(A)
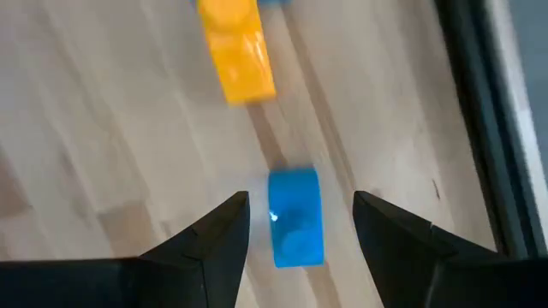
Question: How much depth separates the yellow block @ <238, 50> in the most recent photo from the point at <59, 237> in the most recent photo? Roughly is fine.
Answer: 5 cm

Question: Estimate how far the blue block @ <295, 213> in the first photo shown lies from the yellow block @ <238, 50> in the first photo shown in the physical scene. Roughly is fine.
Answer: 10 cm

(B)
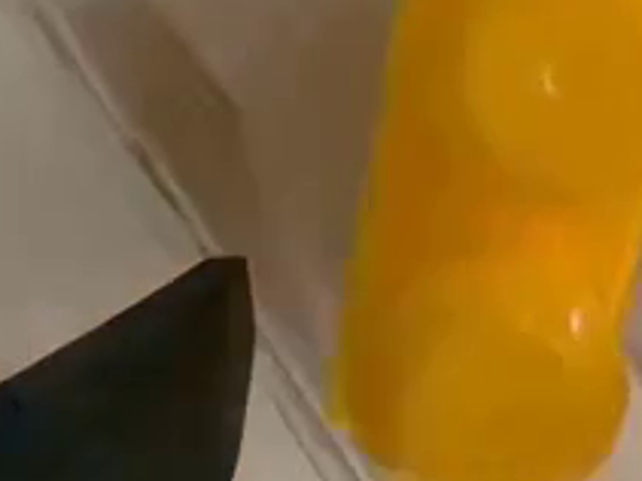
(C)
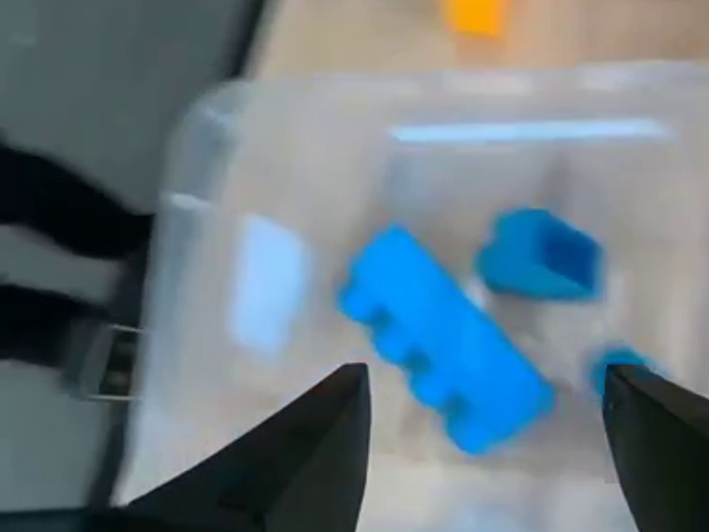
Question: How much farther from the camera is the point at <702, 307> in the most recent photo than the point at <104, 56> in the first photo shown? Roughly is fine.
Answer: 13 cm

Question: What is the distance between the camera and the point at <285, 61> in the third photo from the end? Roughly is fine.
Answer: 19 cm

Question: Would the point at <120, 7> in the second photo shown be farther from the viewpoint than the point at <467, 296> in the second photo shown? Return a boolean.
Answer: true

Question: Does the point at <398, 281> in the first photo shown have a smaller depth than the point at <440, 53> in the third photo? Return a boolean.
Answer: true

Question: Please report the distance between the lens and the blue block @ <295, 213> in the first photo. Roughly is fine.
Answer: 16 cm

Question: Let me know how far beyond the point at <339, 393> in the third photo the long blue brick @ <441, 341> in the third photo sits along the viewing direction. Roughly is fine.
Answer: 23 cm

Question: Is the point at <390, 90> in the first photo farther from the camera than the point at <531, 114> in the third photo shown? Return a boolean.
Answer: false

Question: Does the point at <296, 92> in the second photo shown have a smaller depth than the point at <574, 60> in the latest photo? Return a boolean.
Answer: true

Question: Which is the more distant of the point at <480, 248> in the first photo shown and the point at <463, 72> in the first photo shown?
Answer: the point at <463, 72> in the first photo shown

